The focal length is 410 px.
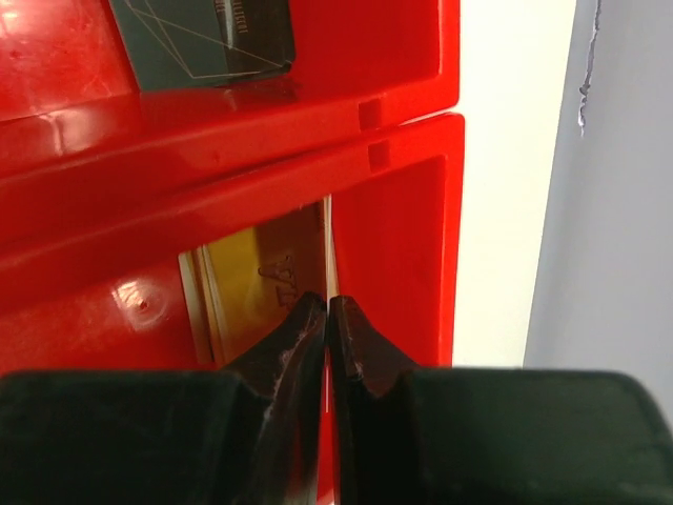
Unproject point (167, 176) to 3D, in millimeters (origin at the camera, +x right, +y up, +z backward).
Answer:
(-30, 13, -75)

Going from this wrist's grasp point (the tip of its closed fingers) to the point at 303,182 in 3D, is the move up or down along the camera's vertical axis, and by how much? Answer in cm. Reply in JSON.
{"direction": "up", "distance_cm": 3.3}

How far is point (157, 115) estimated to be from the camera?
0.298 feet

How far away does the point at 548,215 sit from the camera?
34.8 cm

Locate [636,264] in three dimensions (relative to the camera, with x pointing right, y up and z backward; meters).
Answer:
(0.245, -0.012, -0.331)

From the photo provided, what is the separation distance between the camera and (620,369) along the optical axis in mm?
367

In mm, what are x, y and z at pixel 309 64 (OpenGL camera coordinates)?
(-9, 66, -147)

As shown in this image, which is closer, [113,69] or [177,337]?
[113,69]

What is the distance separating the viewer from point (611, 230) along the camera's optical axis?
339mm

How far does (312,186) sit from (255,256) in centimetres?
7.1

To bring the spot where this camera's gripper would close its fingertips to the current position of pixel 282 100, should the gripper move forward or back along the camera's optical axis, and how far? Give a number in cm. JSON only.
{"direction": "back", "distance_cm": 5.1}

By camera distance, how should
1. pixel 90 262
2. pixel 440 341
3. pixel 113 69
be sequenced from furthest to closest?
pixel 440 341 > pixel 113 69 > pixel 90 262

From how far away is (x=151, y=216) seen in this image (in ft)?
0.245

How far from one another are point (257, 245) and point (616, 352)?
0.363 meters

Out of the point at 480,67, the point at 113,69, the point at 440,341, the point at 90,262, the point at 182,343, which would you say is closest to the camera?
the point at 90,262

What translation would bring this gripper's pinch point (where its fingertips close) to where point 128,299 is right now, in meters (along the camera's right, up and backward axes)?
(-0.073, 0.000, -0.001)

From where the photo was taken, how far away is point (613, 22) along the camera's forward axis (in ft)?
0.969

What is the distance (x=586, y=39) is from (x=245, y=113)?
1.055 ft

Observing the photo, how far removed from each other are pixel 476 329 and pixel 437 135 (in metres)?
0.254

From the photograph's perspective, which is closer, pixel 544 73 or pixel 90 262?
pixel 90 262

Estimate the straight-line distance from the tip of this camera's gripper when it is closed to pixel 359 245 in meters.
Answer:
0.028

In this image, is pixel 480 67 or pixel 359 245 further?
pixel 480 67

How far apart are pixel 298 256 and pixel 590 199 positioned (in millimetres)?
297

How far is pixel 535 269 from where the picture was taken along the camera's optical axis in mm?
361

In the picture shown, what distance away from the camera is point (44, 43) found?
0.370 ft

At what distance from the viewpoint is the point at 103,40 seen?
120 mm

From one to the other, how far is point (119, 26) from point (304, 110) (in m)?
0.073
